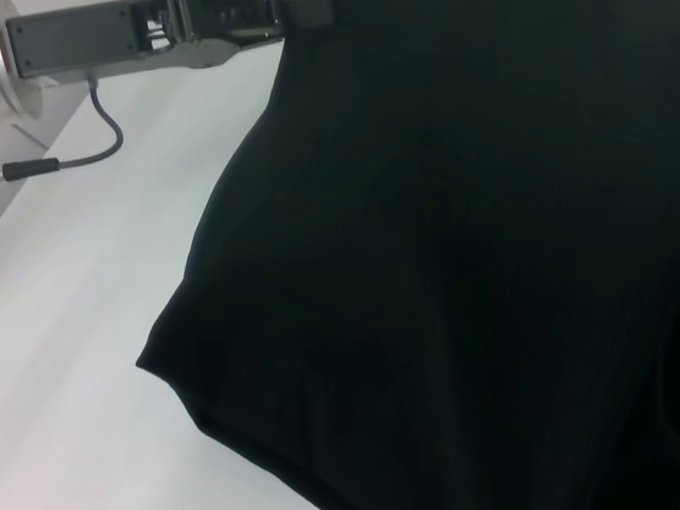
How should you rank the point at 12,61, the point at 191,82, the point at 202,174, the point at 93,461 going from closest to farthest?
1. the point at 12,61
2. the point at 93,461
3. the point at 202,174
4. the point at 191,82

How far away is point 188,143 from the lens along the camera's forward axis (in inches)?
21.22

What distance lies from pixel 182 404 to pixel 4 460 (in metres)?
0.178

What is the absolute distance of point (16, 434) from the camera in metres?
0.464

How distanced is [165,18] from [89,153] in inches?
16.08

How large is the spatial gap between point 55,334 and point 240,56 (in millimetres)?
241

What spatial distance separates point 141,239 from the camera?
0.505 m

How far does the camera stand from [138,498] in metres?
0.354

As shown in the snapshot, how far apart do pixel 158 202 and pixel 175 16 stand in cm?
25.4

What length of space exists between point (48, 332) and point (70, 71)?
0.901ft

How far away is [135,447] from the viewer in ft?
1.241

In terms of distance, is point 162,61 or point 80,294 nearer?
point 162,61

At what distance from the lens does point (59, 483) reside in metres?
0.403

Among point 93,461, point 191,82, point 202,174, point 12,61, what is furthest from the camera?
point 191,82

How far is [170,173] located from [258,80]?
0.091 metres

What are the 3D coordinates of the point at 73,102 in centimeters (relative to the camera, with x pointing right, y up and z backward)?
(-28.1, 16.2, -79.5)

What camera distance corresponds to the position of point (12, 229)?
68.2cm

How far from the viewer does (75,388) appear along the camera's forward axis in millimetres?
450

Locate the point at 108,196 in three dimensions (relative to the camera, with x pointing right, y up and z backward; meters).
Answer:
(-0.181, 0.046, -0.583)

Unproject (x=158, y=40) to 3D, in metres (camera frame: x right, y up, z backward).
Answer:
(-0.070, 0.082, -0.288)

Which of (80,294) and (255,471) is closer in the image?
(255,471)

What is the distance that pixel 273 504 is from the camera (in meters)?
0.299

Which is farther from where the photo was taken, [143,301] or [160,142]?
[160,142]
